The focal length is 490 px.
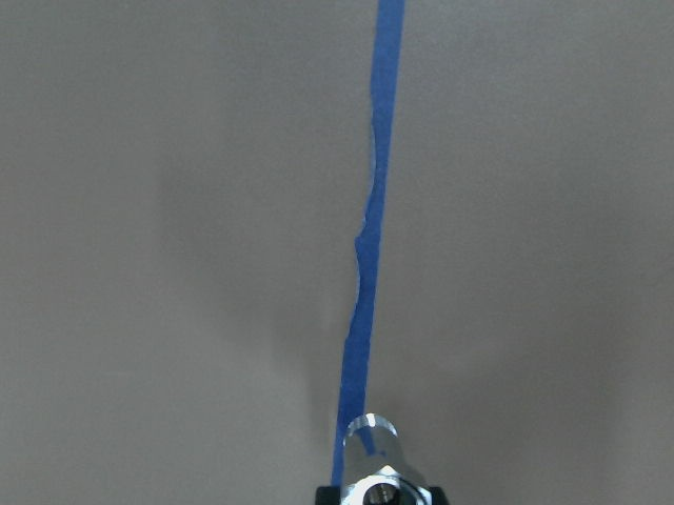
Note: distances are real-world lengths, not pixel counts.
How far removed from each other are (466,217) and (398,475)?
9.5 centimetres

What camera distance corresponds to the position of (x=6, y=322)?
20.0 cm

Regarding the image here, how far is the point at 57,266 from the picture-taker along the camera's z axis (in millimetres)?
197

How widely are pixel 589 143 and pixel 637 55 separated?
0.04 meters

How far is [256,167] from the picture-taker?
190 mm

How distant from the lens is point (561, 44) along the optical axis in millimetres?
180

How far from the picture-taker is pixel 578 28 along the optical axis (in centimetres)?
17.9

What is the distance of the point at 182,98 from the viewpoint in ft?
0.63

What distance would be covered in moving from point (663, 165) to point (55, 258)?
23.9 centimetres

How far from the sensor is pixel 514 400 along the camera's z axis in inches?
7.30

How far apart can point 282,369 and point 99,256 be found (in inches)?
3.42

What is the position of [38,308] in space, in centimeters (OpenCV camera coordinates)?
(-12.2, 2.4, 19.8)

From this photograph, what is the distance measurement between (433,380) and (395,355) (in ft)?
0.06

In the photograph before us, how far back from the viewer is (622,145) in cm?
18.0

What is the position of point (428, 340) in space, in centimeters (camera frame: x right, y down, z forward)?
(3.5, 3.4, 18.7)

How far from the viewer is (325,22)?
186 mm

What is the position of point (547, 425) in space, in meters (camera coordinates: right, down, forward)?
(0.080, 0.067, 0.185)
